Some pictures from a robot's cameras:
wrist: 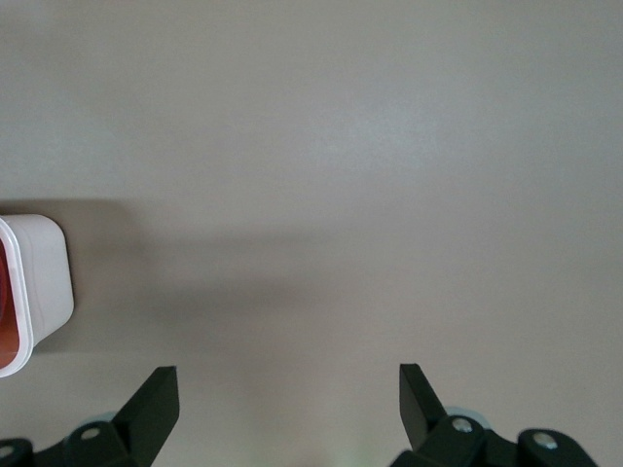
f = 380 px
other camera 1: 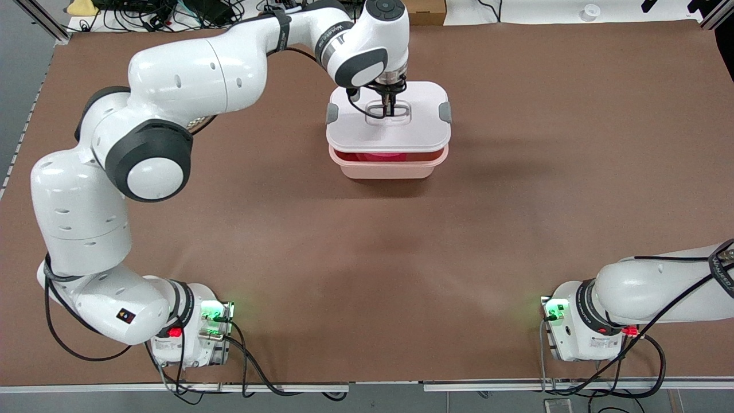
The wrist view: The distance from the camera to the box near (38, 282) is 21.1 in.
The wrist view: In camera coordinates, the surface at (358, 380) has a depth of 25.8 in.
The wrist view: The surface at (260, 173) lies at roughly 23.8 in from the camera.
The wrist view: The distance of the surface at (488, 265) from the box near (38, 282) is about 27.1 in.
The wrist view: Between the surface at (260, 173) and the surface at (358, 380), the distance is 15.5 in.
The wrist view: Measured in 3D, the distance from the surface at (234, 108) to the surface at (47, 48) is 12.0 in.
